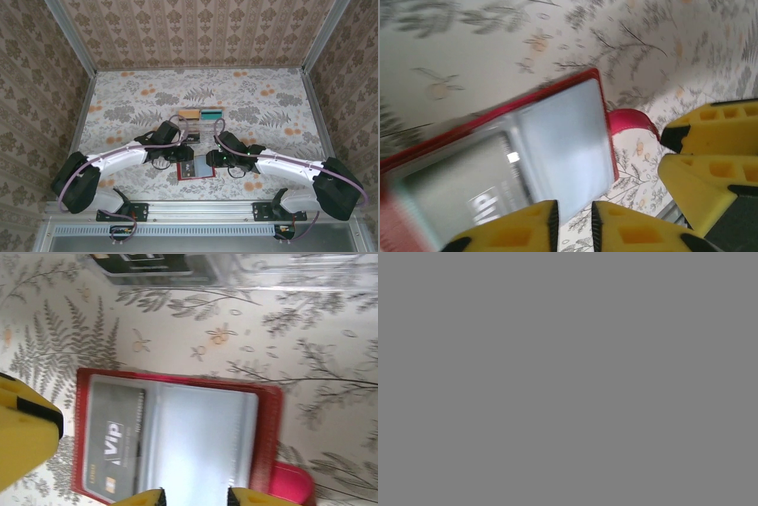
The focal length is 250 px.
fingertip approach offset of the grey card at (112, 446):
8.2 centimetres
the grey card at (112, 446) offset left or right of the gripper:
left by 6.1 centimetres
